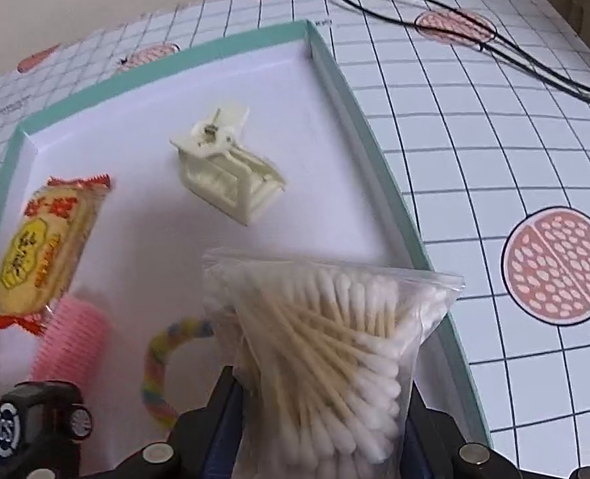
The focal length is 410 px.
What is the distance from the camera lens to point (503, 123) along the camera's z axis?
0.711ft

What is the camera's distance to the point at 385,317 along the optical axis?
104 millimetres

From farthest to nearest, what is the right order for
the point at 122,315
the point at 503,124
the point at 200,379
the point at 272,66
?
the point at 272,66 > the point at 503,124 > the point at 122,315 > the point at 200,379

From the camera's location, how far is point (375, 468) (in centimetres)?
8.9

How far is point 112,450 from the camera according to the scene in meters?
0.15

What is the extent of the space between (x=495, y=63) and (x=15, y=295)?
1.097 ft

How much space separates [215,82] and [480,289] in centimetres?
21.6

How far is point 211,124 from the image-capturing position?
177 millimetres

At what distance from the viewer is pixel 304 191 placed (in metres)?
0.20

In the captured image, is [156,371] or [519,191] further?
[519,191]

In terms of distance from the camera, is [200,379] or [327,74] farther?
[327,74]

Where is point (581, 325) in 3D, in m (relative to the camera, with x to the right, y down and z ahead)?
(0.130, 0.037, 0.148)

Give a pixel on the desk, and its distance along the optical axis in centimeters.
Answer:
(535, 135), 20.9 centimeters

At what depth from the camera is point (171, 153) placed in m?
0.24

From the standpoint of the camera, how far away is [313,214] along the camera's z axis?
19.8cm

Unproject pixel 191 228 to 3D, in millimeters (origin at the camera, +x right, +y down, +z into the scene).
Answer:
(-53, -6, 204)

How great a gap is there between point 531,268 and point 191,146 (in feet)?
0.54

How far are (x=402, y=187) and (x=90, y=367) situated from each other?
178 millimetres
